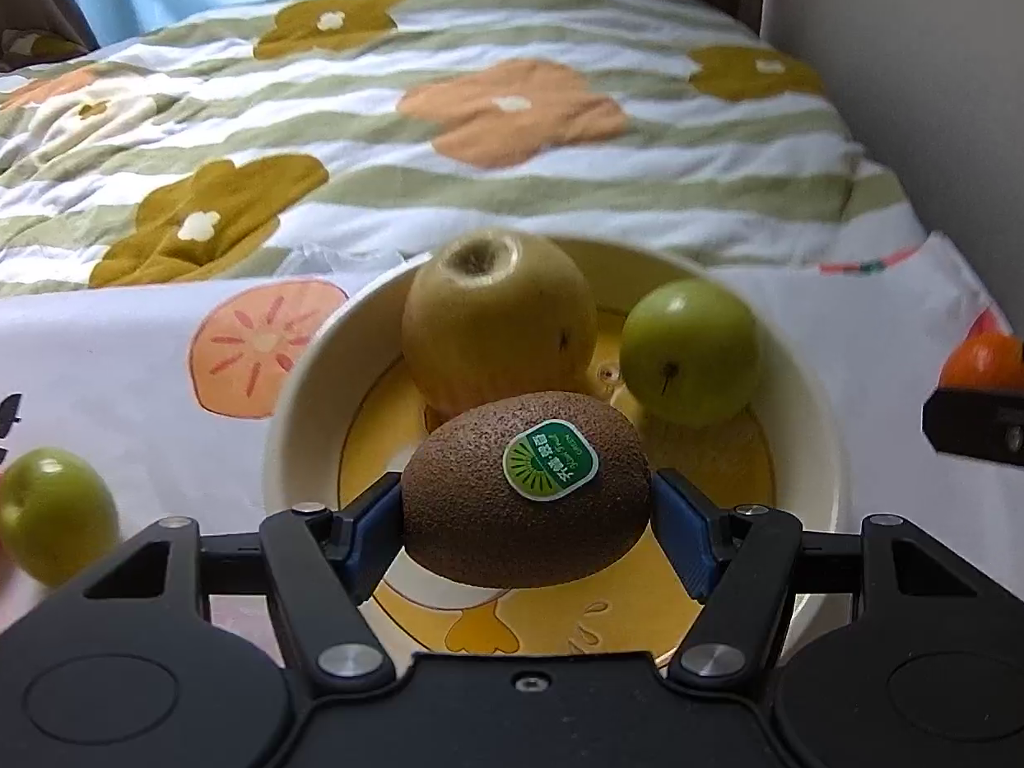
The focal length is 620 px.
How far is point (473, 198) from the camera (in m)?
0.63
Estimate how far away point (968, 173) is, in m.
0.70
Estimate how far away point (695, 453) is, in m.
0.22
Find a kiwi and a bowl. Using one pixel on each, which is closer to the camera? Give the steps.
Kiwi: pixel (524, 486), depth ~ 12.7 cm
Bowl: pixel (805, 398), depth ~ 21.4 cm
Compare the depths: 12.7 < 21.4
Answer: kiwi
